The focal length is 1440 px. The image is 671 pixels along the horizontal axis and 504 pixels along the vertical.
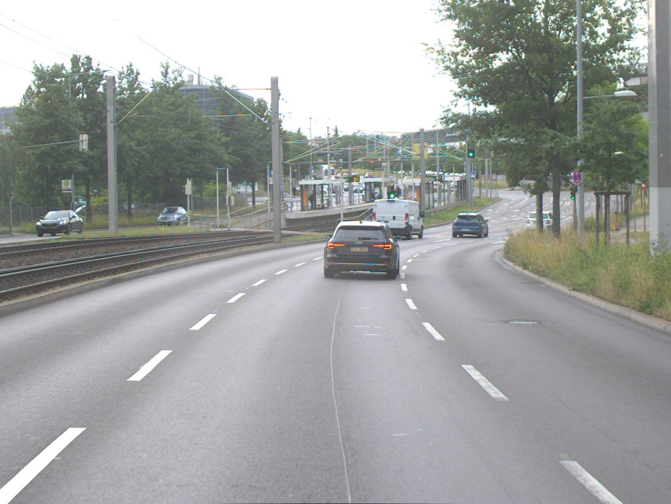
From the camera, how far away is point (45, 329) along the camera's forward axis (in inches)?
737

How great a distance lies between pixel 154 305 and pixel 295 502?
1598 cm

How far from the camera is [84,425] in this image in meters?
10.5

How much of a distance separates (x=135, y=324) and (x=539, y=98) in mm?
28936

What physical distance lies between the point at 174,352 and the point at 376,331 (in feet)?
12.7

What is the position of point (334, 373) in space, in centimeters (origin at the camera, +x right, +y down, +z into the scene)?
(-1, 119, 1424)

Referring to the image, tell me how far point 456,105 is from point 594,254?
17.9 meters

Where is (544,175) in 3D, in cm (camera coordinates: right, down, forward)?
(928, -339, 6396)

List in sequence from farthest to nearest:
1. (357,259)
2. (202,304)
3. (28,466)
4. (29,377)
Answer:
(357,259) > (202,304) > (29,377) > (28,466)

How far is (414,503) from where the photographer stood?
7874 millimetres

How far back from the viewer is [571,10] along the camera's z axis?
45807 mm

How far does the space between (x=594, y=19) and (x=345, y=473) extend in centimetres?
4007

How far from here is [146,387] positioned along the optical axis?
42.0 feet

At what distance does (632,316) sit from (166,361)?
10285mm

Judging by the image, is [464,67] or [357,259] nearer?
[357,259]

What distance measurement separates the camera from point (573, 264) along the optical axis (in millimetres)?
33094

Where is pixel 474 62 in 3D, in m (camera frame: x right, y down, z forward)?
(4.46, -6.04, 46.22)

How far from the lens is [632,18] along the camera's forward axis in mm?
48572

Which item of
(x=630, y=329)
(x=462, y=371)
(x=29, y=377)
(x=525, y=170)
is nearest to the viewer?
(x=29, y=377)

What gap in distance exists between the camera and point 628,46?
4641cm

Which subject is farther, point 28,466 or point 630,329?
point 630,329

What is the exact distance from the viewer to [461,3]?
48050 mm

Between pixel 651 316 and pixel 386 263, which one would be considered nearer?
pixel 651 316
